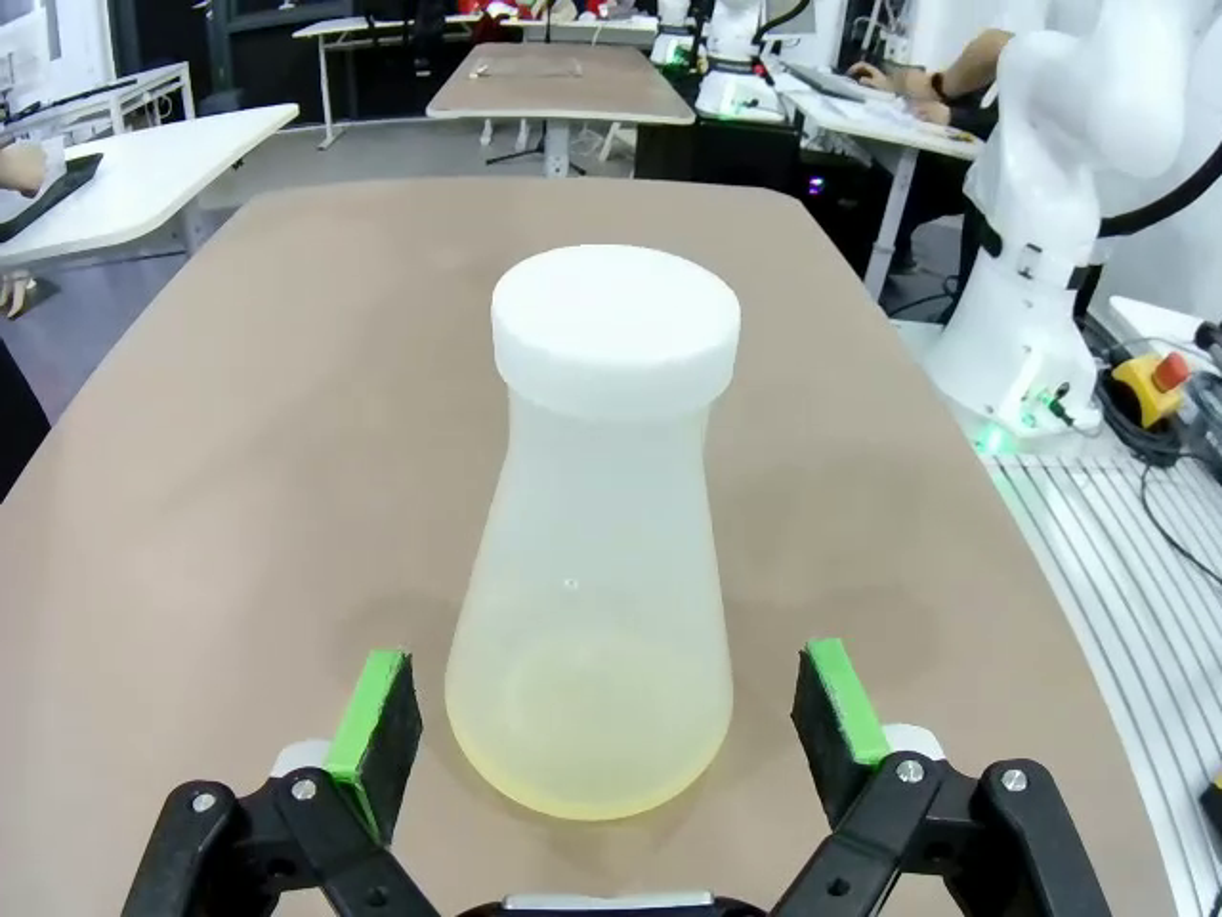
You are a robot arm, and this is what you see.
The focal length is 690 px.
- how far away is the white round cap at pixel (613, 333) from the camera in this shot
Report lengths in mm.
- around 126mm
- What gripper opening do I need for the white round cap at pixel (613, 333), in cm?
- around 4.8cm
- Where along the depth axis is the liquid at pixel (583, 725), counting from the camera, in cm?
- around 18.3cm
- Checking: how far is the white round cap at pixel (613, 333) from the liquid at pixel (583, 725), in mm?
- around 112mm
